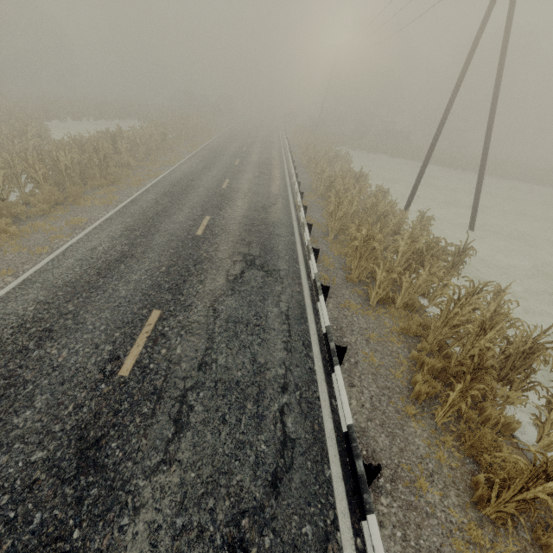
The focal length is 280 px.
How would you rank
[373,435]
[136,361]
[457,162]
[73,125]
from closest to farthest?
[373,435], [136,361], [73,125], [457,162]

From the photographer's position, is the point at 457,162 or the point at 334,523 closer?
the point at 334,523

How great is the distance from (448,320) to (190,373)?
5755 millimetres

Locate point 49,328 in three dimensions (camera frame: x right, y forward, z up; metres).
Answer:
(-4.57, 5.57, -1.05)

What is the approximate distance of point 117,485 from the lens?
3576 millimetres

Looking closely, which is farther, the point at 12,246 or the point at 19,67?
the point at 19,67

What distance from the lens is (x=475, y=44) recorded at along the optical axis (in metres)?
11.4

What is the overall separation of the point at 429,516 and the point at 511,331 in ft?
23.9

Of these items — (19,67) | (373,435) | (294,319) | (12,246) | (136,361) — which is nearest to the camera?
(373,435)

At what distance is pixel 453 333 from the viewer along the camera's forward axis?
21.4 feet

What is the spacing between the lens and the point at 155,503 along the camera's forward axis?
3.47m

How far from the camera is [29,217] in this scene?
9930 millimetres

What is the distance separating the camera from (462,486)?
14.1ft

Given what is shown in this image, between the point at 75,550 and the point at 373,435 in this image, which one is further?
the point at 373,435

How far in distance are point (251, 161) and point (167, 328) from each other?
18.2 m

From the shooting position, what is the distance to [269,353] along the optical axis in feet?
18.9

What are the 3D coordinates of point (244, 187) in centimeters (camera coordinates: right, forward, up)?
(-173, 1514, 485)

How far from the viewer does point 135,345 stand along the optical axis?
5445 mm

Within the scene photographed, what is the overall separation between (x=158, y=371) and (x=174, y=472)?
1747mm
